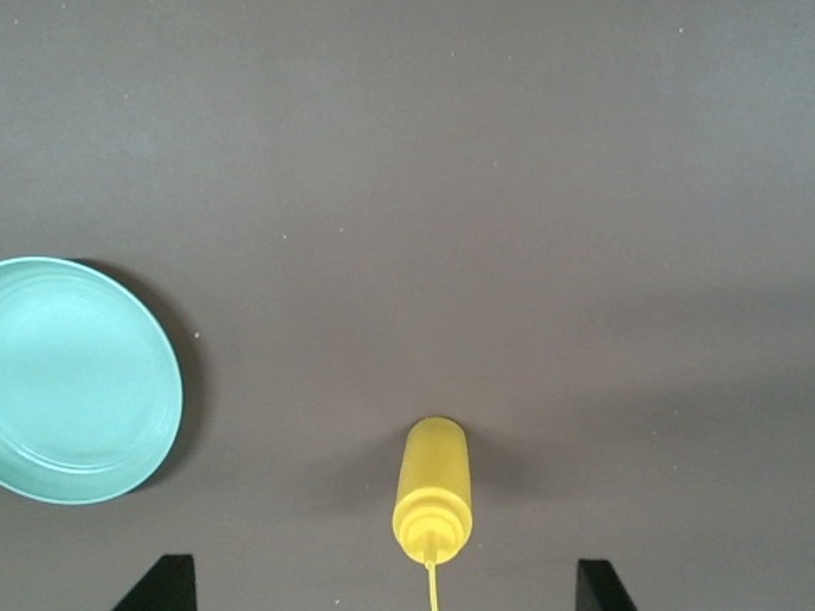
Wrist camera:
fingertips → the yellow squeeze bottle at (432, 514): 21.8 centimeters.
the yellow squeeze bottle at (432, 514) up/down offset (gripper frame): Down 6.8 centimeters.
